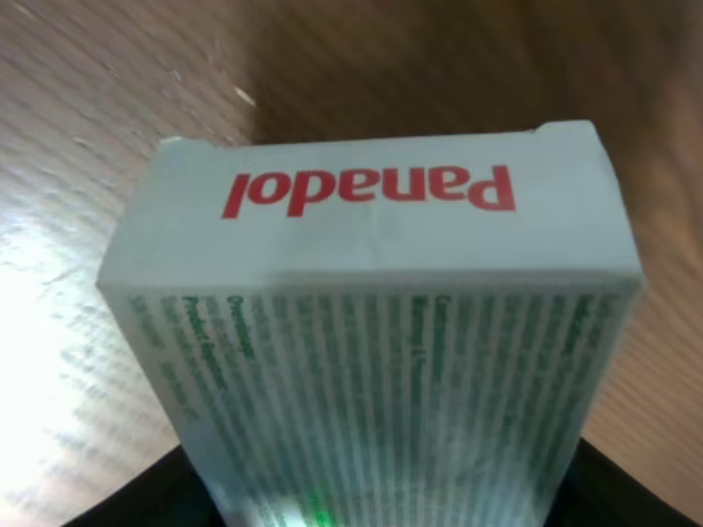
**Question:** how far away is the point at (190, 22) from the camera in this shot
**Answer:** Approximately 11 cm.

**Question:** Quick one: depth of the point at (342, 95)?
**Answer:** Its depth is about 12 cm.

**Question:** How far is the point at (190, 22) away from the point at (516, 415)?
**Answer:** Straight line: 10 cm.

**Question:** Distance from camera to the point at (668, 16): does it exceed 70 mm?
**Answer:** Yes.

